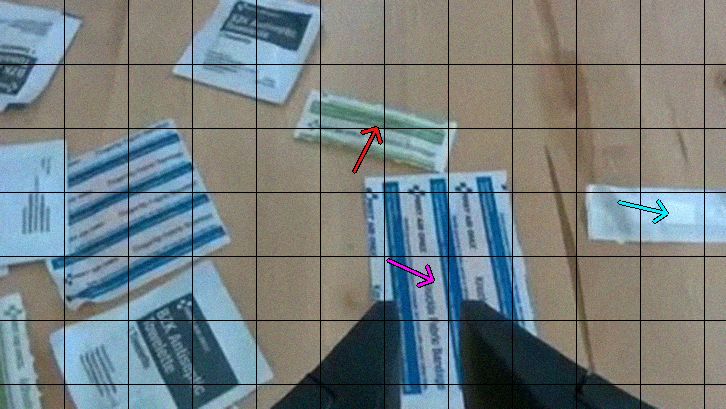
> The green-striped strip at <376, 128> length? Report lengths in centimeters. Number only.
6
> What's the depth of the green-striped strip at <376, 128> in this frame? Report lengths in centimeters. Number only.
23
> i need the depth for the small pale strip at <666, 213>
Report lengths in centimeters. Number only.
21
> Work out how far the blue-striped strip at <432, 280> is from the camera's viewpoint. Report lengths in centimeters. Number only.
20
